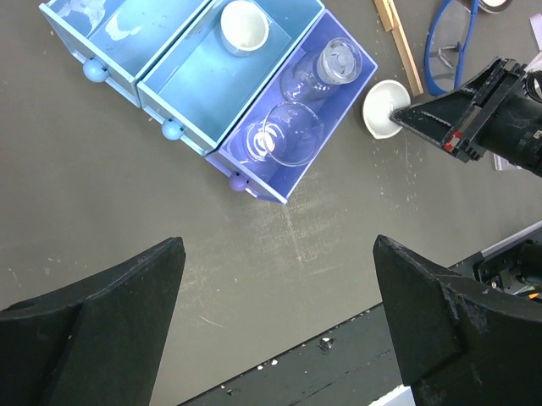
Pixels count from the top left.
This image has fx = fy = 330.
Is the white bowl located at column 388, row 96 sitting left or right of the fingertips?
right
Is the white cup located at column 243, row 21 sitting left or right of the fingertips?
left
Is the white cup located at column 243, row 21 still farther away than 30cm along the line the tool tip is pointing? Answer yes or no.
No
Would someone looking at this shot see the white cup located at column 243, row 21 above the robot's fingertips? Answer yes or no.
Yes
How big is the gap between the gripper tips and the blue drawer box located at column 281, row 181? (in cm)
18
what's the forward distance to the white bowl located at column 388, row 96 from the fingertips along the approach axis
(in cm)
27
